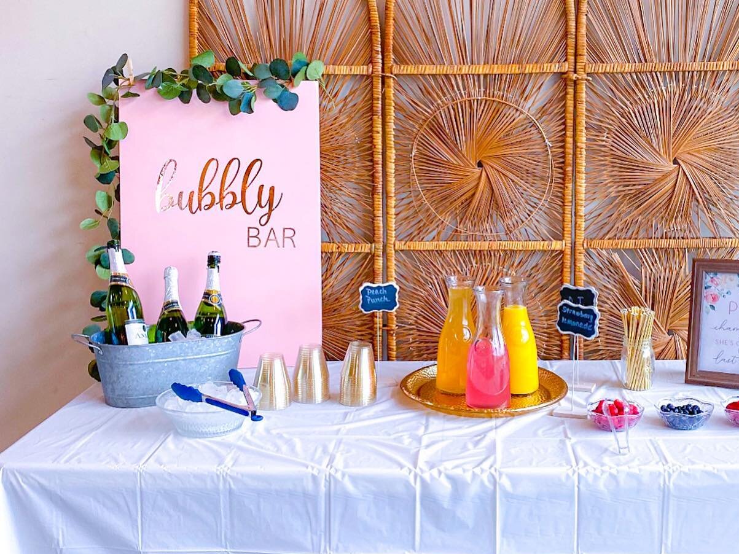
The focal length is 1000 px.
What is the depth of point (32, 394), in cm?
252.1
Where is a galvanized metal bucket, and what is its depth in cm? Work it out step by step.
Pixel: (164, 364)
Edge pixels: (102, 377), (259, 327)
Span in pixels = √((259 - 102)² + (377 - 327)²) = 165 px
Physical span ≈ 35.1 cm
Distance from the camera = focal length × physical span / span in pixels = 1000 × 35.1 / 165 = 212.7 cm
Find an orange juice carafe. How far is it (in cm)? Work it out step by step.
Pixel: (456, 338)
Edge pixels: (450, 393), (462, 277)
Span in pixels = √((462 - 450)² + (393 - 277)²) = 117 px
Physical span ≈ 25.2 cm
Distance from the camera = focal length × physical span / span in pixels = 1000 × 25.2 / 117 = 215.4 cm
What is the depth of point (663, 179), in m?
2.413
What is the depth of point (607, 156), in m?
2.420
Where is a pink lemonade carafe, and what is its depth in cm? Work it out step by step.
Pixel: (488, 355)
Edge pixels: (488, 288), (488, 407)
Span in pixels = 407 - 288 = 119 px
Physical span ≈ 24.6 cm
Distance from the camera = focal length × physical span / span in pixels = 1000 × 24.6 / 119 = 206.7 cm
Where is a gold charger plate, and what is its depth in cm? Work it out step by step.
Pixel: (457, 405)
Edge pixels: (399, 387), (563, 396)
Span in pixels = √((563 - 399)² + (396 - 387)²) = 164 px
Physical span ≈ 35.9 cm
Distance from the camera = focal length × physical span / span in pixels = 1000 × 35.9 / 164 = 218.9 cm
